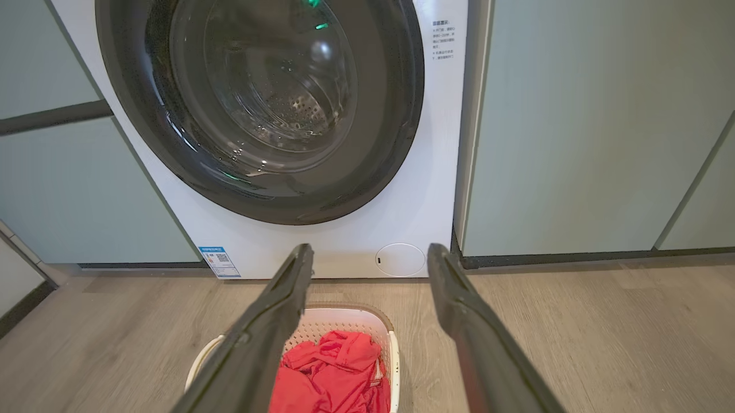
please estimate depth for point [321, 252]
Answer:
around 658 mm
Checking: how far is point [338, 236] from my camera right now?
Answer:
around 622 mm
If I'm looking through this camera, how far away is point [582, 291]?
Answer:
around 633 mm
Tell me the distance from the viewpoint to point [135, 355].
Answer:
around 634 mm
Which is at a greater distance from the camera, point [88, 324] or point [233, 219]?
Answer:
point [88, 324]
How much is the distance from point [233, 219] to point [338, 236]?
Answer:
around 233 mm
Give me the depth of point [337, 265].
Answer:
around 682 mm
